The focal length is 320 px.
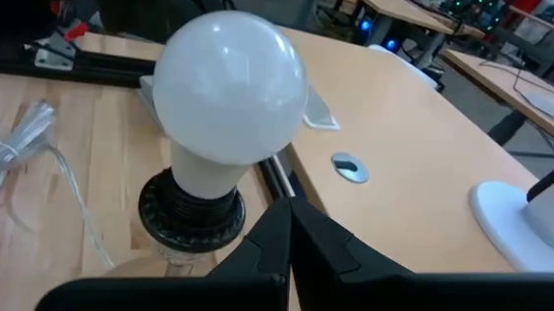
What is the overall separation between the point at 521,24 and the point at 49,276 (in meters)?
5.555

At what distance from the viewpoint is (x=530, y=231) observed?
1.987 ft

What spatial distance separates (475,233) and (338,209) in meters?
0.278

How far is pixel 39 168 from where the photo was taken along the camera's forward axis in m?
0.364

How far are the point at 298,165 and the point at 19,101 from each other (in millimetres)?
424

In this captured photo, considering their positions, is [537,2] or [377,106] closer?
[377,106]

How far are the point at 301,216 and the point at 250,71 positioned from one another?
0.061 m

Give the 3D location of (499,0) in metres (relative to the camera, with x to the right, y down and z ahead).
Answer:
(2.085, -1.453, 3.017)

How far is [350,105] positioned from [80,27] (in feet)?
1.927

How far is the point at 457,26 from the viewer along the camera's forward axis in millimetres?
2634

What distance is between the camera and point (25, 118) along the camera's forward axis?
0.409 m

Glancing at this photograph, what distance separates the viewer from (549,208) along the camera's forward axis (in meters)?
0.574

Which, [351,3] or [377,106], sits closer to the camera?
[377,106]

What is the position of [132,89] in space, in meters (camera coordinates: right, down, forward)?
(-0.249, -0.114, 0.537)

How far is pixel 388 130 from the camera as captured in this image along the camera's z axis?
0.759 meters

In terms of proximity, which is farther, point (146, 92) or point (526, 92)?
point (526, 92)

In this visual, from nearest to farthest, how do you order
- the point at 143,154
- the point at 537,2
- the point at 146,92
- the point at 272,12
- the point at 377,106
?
the point at 143,154 < the point at 146,92 < the point at 377,106 < the point at 272,12 < the point at 537,2

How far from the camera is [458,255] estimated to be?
51.2 centimetres

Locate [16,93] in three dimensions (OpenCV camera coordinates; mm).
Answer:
(-372, -89, 436)

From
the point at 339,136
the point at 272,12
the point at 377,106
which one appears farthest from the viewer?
the point at 272,12

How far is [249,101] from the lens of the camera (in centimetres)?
12.2

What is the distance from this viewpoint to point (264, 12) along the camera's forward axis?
3358mm

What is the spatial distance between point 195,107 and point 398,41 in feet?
9.803
